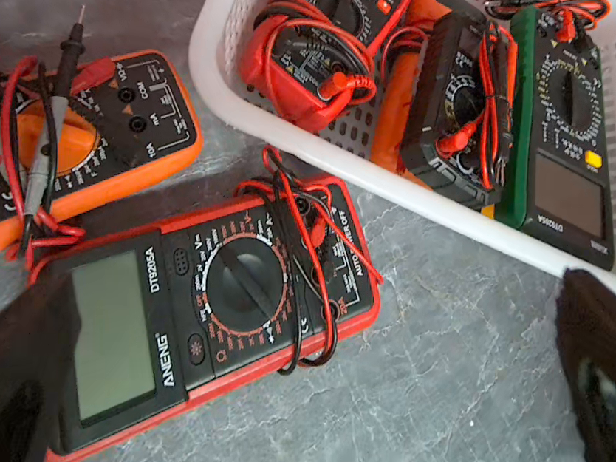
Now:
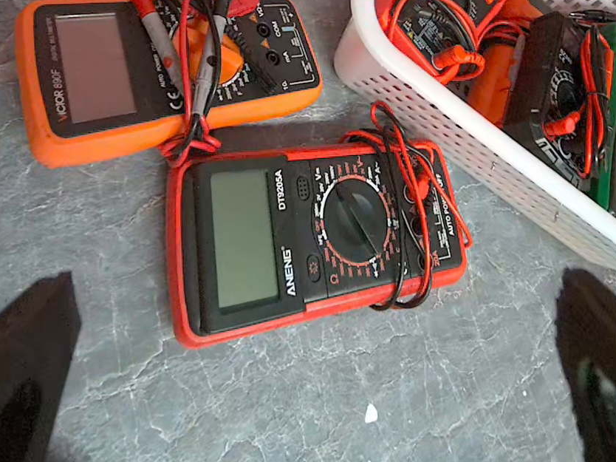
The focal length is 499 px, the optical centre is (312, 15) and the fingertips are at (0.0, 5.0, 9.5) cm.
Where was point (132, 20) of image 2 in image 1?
out of view
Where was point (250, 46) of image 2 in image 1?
[105, 119]
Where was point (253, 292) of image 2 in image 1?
[123, 393]
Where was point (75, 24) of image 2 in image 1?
out of view
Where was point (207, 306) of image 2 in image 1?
[66, 422]
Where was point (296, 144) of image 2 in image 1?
[184, 208]
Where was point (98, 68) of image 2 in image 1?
out of view
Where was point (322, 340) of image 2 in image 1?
[229, 417]
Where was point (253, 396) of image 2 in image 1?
out of view
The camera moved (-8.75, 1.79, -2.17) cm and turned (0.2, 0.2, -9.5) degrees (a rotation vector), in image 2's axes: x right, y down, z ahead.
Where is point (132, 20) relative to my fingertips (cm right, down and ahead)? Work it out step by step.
Same point in image 1: out of view, so can't triangulate
Estimated depth ≈ 27.7 cm
Right of the camera = (x - centre x) · depth / focal length = (132 - 312) · 27.7 / 499 = -10.0 cm
Down from the camera = (y - centre y) · depth / focal length = (20 - 15) · 27.7 / 499 = 0.3 cm
Offset = (right, down, depth) - fingertips = (-10.0, 0.3, 27.7) - (0.0, 5.0, 9.5) = (-10.0, -4.7, 18.2) cm
Would the fingertips close on that exact spot? no
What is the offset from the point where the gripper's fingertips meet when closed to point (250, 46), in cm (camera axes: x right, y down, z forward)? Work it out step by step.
Same point in image 1: (105, 119)
Lens distortion: small
With the camera's turn undone = (105, 119) rotated by (-0.2, -0.2, 9.5) degrees = (88, 85)
Parallax in x = 88 - 250 = -162 px
Pixels from centre = 88 - 312 = -224 px
Depth = (focal length · move right - pixels from centre · move ahead) / parallax = (499 · (-8.75) - (-224) · (-2.17)) / (-162) = (-4366.25 - 486.08) / (-162) = -4852.33 / (-162) = 30.0 cm
Right of the camera ≈ -3.7 cm
Down from the camera ≈ 1.7 cm
Offset = (right, down, depth) - fingertips = (-3.7, 1.7, 30.0) - (0.0, 5.0, 9.5) = (-3.7, -3.3, 20.5) cm
Would the fingertips close on that exact spot? no
